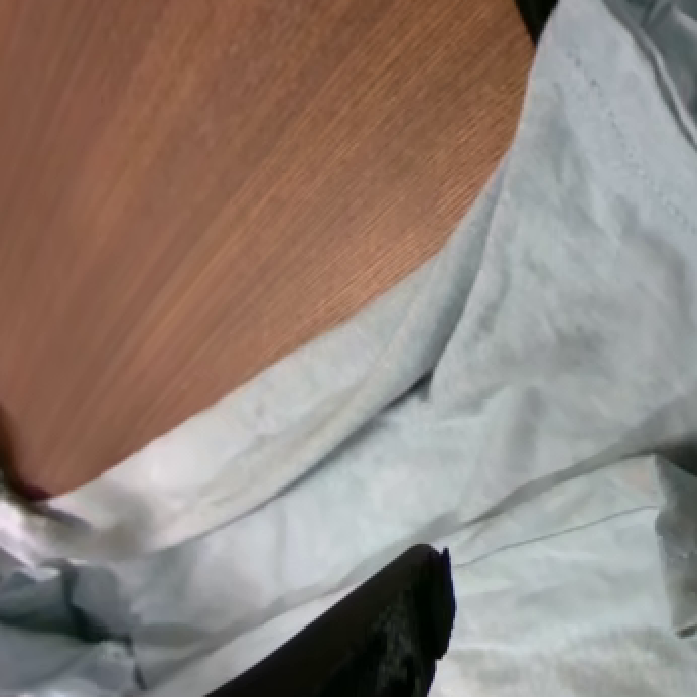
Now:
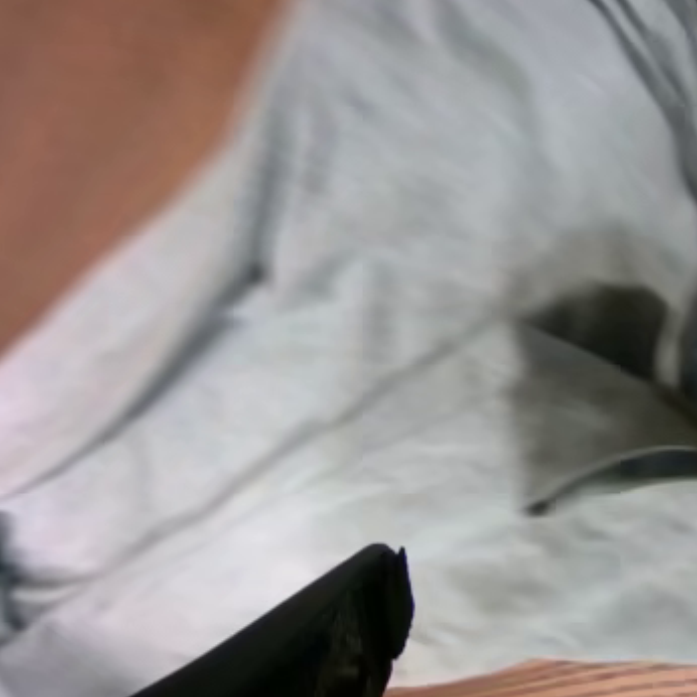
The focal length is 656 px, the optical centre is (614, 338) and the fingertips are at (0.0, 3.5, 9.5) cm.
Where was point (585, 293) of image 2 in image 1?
out of view
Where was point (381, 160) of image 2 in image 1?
[546, 311]
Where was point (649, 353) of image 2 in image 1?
out of view
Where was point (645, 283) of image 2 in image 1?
out of view
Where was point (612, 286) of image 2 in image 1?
out of view
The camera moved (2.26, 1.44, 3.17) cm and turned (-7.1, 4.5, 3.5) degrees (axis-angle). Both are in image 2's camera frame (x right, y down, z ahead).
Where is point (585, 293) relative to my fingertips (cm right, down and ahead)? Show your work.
Same point in image 1: out of view, so can't triangulate
Estimated depth ~ 15.9 cm
Right of the camera = (x - centre x) * depth / focal length = (585 - 614) * 15.9 / 656 = -0.7 cm
Down from the camera = (y - centre y) * depth / focal length = (293 - 338) * 15.9 / 656 = -1.1 cm
Offset = (right, down, depth) - fingertips = (-0.7, -1.1, 15.9) - (0.0, 3.5, 9.5) = (-0.7, -4.6, 6.4) cm
Between the fingers? no
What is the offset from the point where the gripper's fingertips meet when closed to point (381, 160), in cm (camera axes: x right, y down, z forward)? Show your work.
Same point in image 1: (546, 311)
Lens distortion: small
With the camera's turn undone = (546, 311) rotated by (7.1, -4.5, -3.5) degrees = (488, 234)
Shift in x = 488 - 381 = 107 px
Pixels from centre = 488 - 614 = -126 px
Depth = (focal length * move right - pixels from centre * move ahead) / shift = (656 * 2.26 - (-126) * 3.17) / 107 = (1482.56 - (-399.42)) / 107 = 1881.98 / 107 = 17.6 cm
Right of the camera = (x - centre x) * depth / focal length = (381 - 614) * 17.6 / 656 = -6.3 cm
Down from the camera = (y - centre y) * depth / focal length = (160 - 338) * 17.6 / 656 = -4.8 cm
Offset = (right, down, depth) - fingertips = (-6.3, -4.8, 17.6) - (0.0, 3.5, 9.5) = (-6.3, -8.3, 8.1) cm
Between the fingers? no
